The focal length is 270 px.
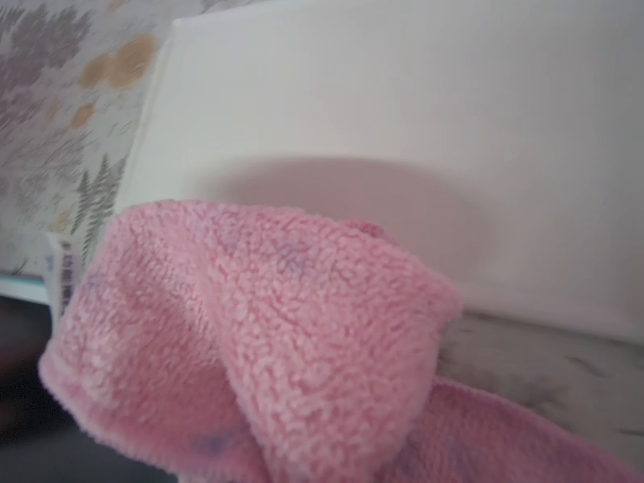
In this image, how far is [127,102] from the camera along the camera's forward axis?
6.64 inches

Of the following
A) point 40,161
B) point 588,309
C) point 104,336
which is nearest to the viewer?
point 104,336

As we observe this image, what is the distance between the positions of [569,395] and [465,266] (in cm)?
4.7

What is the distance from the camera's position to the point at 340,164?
0.370ft

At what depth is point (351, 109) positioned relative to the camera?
114 millimetres

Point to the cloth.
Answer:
(266,314)

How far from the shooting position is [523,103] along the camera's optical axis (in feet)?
0.357

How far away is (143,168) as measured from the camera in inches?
5.26

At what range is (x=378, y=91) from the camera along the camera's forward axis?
0.114 meters

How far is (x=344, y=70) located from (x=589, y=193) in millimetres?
98

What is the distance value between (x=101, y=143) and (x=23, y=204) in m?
0.074

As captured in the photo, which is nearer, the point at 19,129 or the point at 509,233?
the point at 509,233

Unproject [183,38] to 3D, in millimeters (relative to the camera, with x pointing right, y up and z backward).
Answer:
(-78, 106, -142)

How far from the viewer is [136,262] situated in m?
0.077

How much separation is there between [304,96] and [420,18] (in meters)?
0.056

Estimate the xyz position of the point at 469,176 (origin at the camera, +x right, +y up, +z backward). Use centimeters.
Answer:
(5.3, 2.2, -10.6)

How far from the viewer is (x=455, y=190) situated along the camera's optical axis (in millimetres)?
105

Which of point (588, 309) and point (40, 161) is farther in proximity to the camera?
point (40, 161)
